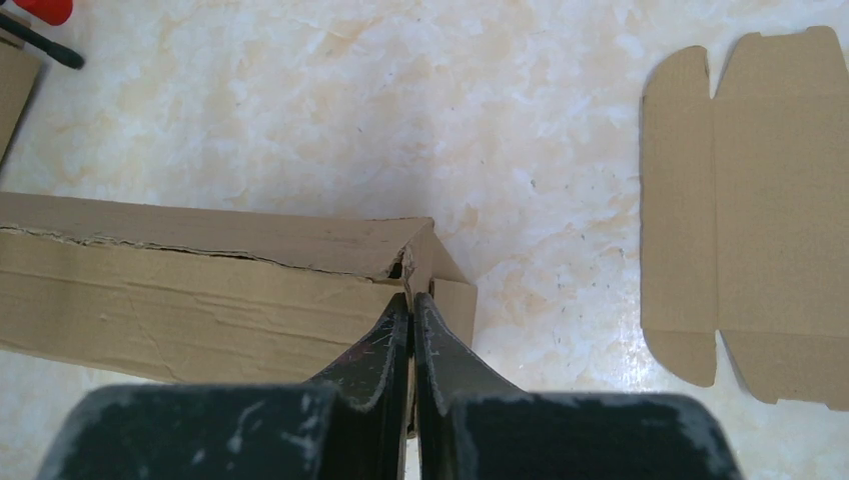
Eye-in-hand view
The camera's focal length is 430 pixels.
(1) Work out how far the gripper fingertips are from the box at (747, 147). In centimetres, please. Round it.
Solution: 30 cm.
